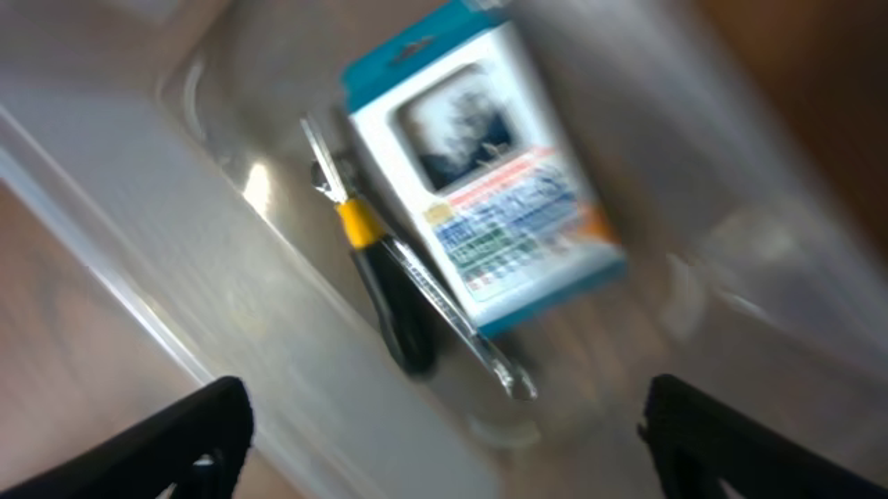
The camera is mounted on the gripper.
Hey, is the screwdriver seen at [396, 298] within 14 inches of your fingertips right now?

yes

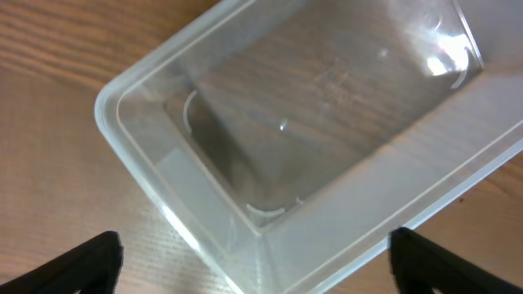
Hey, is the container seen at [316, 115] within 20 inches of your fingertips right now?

yes

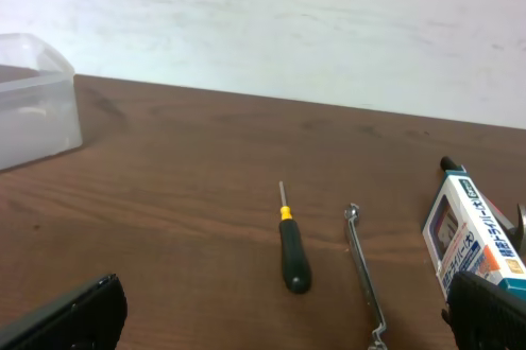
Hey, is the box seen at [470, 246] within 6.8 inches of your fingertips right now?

no

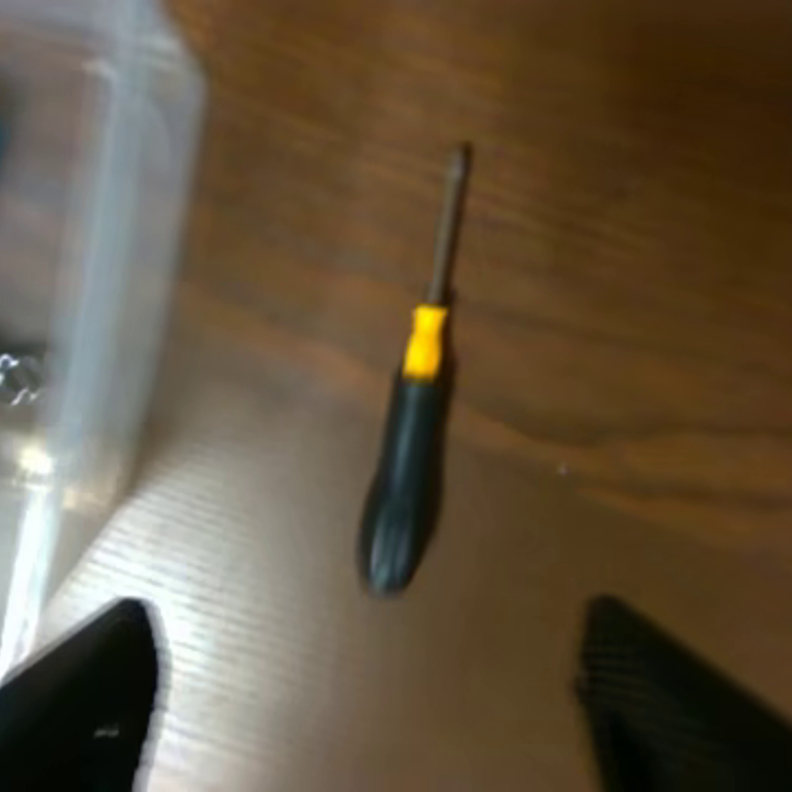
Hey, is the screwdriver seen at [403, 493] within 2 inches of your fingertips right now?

no

